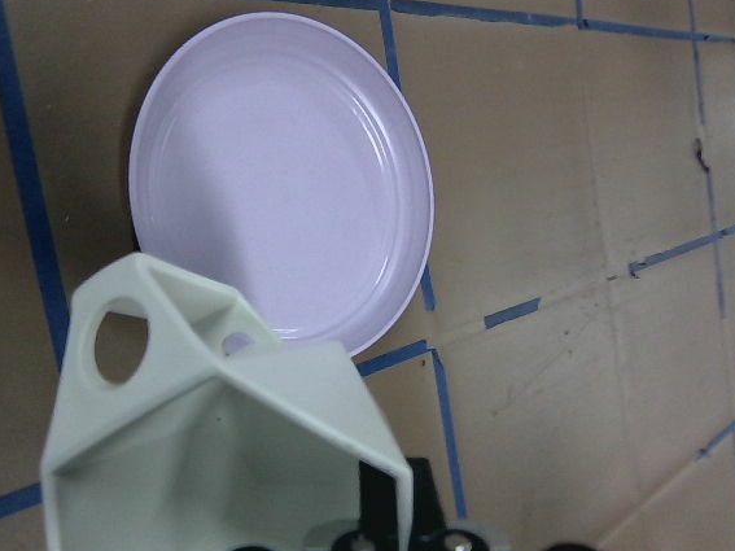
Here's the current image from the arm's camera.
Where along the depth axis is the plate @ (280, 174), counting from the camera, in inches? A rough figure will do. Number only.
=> 14
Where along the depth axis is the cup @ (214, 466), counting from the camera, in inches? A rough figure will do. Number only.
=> 7
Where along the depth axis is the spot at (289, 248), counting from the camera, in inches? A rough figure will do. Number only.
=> 14
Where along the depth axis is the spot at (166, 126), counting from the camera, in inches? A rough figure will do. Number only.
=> 12
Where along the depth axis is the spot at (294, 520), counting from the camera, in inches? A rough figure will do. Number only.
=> 6
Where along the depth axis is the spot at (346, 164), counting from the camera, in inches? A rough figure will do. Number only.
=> 15
